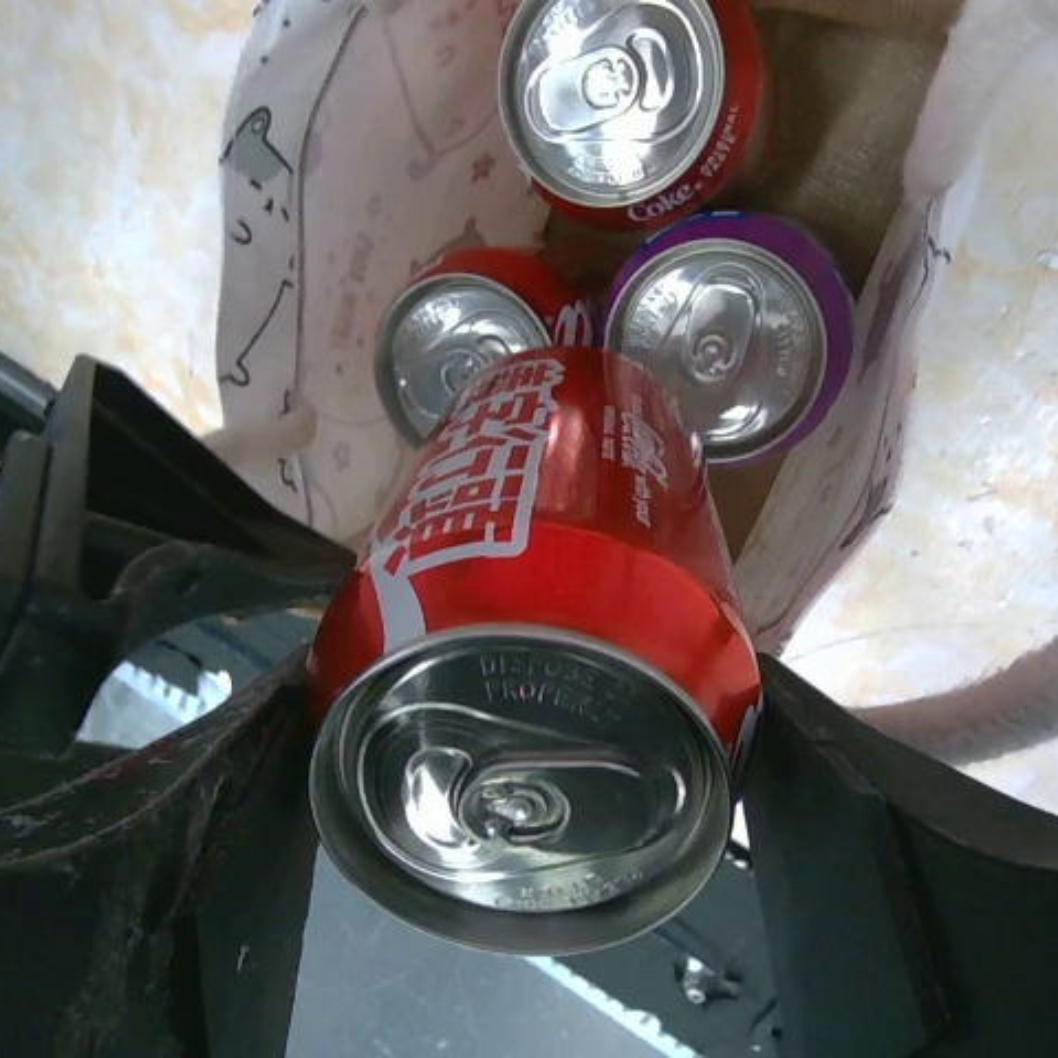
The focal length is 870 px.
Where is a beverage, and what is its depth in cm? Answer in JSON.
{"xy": [532, 660], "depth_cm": 10.1}
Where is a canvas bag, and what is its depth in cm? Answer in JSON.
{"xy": [364, 159], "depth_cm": 22.5}
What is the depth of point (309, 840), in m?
0.116
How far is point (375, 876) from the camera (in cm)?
11.5
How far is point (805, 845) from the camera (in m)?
0.102
